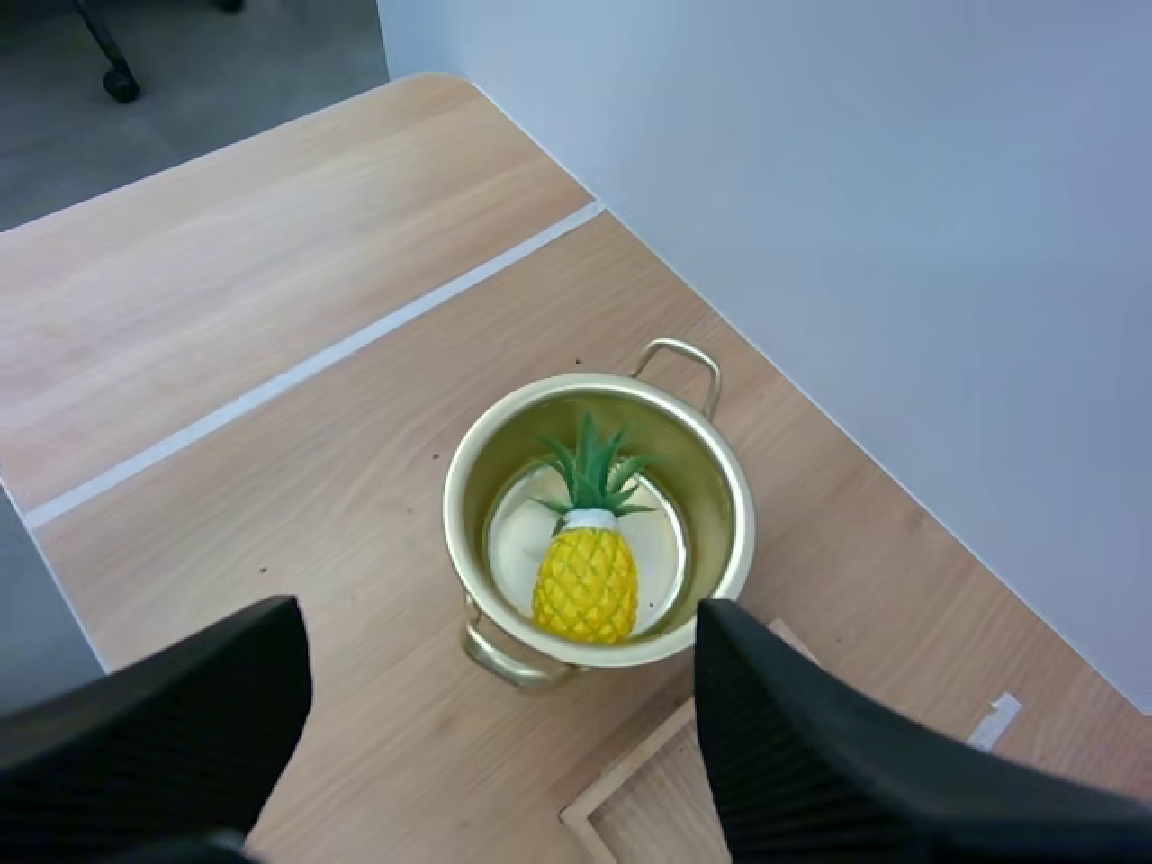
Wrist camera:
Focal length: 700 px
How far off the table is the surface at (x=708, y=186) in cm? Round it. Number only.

9

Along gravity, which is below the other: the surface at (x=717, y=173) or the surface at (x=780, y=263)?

surface at (x=780, y=263)

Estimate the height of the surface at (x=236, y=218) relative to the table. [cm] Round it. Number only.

0

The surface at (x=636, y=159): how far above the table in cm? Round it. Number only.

6

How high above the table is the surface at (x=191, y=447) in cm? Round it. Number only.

0

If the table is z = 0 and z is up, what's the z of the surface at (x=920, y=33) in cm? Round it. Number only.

24

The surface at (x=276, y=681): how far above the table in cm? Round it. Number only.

29

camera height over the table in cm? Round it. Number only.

41

